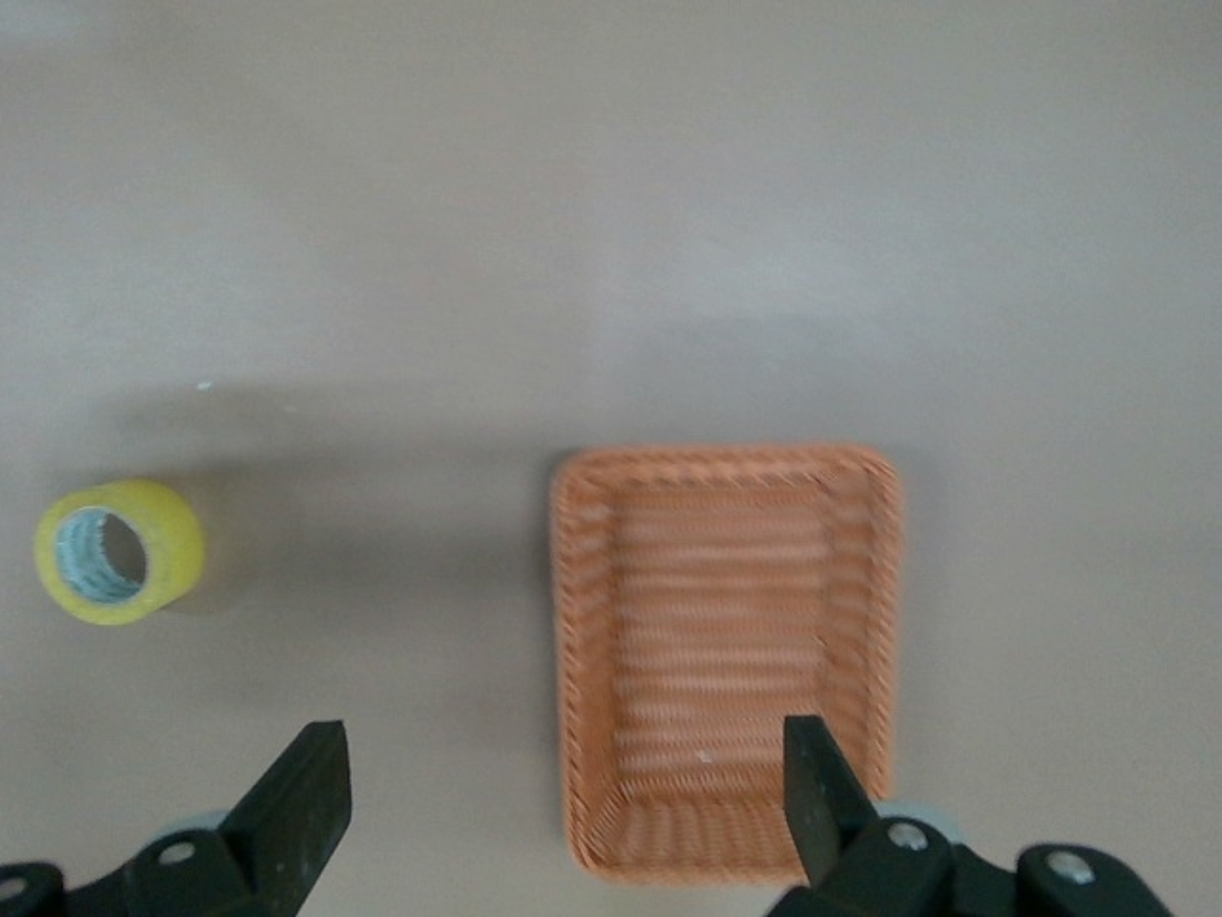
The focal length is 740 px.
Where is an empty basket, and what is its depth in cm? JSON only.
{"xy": [726, 650], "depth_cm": 60.1}
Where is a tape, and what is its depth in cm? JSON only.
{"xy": [119, 551], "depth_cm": 61.4}
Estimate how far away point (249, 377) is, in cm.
59.1
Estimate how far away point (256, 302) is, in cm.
58.2
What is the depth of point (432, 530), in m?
0.601
